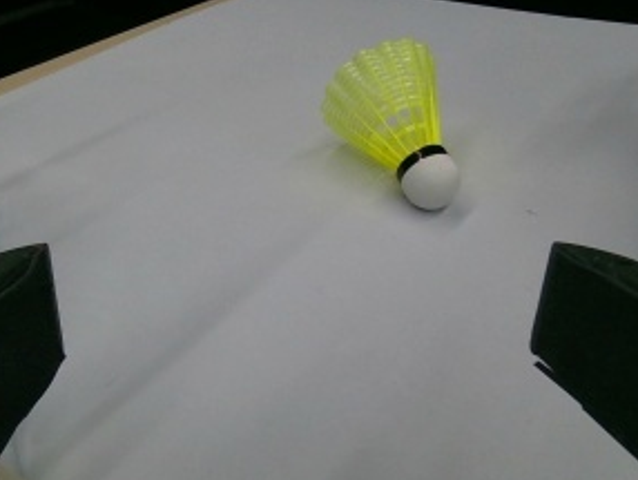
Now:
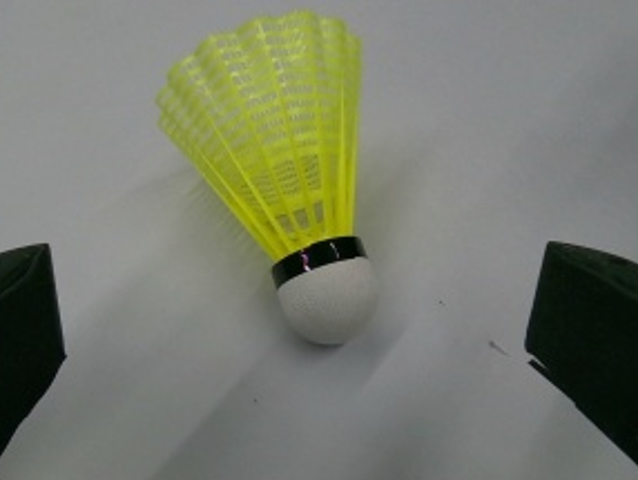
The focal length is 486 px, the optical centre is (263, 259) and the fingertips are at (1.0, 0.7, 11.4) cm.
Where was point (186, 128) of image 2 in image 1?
[344, 100]
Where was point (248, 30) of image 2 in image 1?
[381, 47]
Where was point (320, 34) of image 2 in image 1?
[416, 50]
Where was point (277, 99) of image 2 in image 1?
[398, 78]
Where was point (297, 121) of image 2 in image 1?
[409, 89]
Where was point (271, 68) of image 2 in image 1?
[394, 64]
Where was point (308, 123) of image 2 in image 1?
[415, 90]
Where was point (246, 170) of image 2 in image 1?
[381, 115]
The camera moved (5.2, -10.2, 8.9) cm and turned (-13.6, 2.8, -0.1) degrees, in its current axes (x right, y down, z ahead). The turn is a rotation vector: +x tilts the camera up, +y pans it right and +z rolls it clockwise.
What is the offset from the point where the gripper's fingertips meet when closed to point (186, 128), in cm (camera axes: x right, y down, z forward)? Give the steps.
Same point in image 1: (344, 100)
Lens distortion: small
With the camera's turn undone = (344, 100) rotated by (13.6, -2.8, 0.1) degrees = (328, -39)
Shift in y = -39 - 128 = -167 px
Pixels from centre = -39 - 259 = -298 px
Depth = (focal length * move down - pixels from centre * move ahead) / shift = (486 * (-10.2) - (-298) * 8.9) / (-167) = (-4957.2 - (-2652.2)) / (-167) = -2305 / (-167) = 13.8 cm
Right of the camera = (x - centre x) * depth / focal length = (186 - 263) * 13.8 / 486 = -2.2 cm
Down from the camera = (y - centre y) * depth / focal length = (128 - 259) * 13.8 / 486 = -3.7 cm
From the fingertips = (right, down, depth) - fingertips = (-2.2, -3.7, 13.8) - (1.0, 0.7, 11.4) = (-3.2, -4.4, 2.4) cm
If I closed now, would that point be between the fingertips? no
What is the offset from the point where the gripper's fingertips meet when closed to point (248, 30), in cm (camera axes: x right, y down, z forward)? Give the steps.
Same point in image 1: (381, 47)
Lens distortion: small
With the camera's turn undone = (381, 47) rotated by (13.6, -2.8, 0.1) degrees = (372, -106)
Shift in y = -106 - 30 = -136 px
Pixels from centre = -106 - 259 = -365 px
Depth = (focal length * move down - pixels from centre * move ahead) / shift = (486 * (-10.2) - (-365) * 8.9) / (-136) = (-4957.2 - (-3248.5)) / (-136) = -1708.7 / (-136) = 12.6 cm
Right of the camera = (x - centre x) * depth / focal length = (248 - 263) * 12.6 / 486 = -0.4 cm
Down from the camera = (y - centre y) * depth / focal length = (30 - 259) * 12.6 / 486 = -5.9 cm
From the fingertips = (right, down, depth) - fingertips = (-0.4, -5.9, 12.6) - (1.0, 0.7, 11.4) = (-1.4, -6.6, 1.2) cm
If I closed now, would that point be between the fingertips? no
